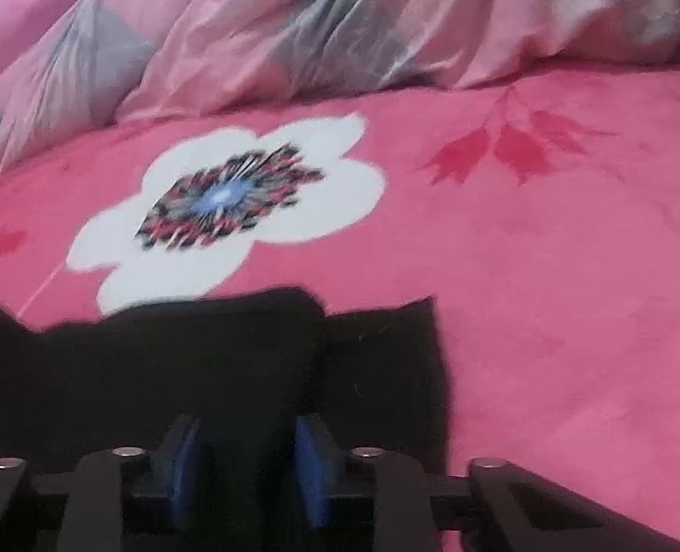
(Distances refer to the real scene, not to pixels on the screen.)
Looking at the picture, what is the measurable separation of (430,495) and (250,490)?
7.3cm

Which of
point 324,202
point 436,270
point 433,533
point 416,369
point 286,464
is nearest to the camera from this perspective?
point 433,533

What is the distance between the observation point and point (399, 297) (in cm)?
24.7

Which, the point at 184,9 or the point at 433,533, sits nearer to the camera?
the point at 433,533

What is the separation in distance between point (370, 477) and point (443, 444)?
8.0cm

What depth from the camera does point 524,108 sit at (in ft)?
1.279

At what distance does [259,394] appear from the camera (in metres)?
0.175

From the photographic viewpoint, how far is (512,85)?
1.395 feet

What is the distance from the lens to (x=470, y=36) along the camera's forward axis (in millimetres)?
432

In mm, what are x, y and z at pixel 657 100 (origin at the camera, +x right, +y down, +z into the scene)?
(247, -133, 362)

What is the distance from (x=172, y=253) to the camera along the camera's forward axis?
334 millimetres

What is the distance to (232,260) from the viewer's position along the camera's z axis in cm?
30.6

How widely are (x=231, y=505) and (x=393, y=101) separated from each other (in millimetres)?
376

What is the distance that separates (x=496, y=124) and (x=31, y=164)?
1.657 ft

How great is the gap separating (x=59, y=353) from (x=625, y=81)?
44.4 centimetres

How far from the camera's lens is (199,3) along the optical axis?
56.0 cm

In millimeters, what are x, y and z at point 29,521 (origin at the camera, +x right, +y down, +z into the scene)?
(-50, 41, 75)

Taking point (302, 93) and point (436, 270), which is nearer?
point (436, 270)

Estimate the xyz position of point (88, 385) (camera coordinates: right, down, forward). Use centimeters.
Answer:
(-9.5, 4.2, 19.5)

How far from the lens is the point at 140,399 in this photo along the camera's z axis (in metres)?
0.185

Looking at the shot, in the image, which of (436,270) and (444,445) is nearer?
(444,445)

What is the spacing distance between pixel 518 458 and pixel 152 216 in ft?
1.024

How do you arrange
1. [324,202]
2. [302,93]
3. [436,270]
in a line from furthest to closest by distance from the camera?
[302,93], [324,202], [436,270]
